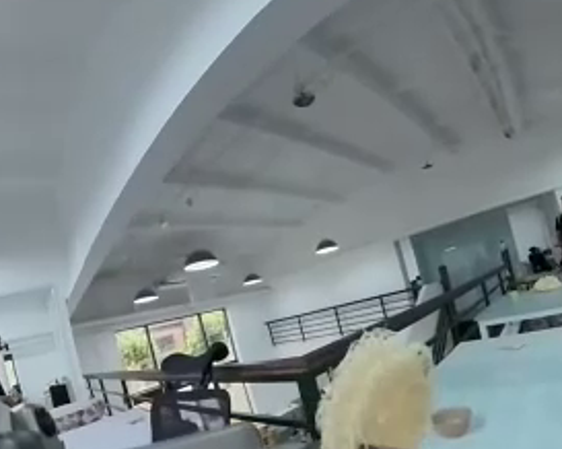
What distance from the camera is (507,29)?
2652 millimetres

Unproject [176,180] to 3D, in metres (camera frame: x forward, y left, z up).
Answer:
(4.763, 1.560, 0.679)

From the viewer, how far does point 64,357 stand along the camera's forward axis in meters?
3.883

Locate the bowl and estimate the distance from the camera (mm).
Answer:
(451, 421), 568 mm

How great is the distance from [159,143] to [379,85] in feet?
9.951

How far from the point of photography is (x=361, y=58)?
10.818 ft

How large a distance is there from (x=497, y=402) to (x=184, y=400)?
1122 millimetres

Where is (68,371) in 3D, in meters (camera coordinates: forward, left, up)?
(3.842, 3.127, -1.893)

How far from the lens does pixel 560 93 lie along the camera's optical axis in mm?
3665

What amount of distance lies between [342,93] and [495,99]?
2.188 m

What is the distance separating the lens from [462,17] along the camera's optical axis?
8.030 feet

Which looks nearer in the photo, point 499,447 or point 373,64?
point 499,447

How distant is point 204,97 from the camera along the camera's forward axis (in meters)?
1.362

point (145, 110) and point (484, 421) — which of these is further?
point (145, 110)

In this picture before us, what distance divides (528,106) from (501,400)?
5400 millimetres

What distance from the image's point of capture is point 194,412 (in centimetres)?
103.7

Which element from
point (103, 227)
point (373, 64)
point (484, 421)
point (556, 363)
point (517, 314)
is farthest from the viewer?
point (373, 64)

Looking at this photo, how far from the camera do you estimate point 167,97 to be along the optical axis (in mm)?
1486
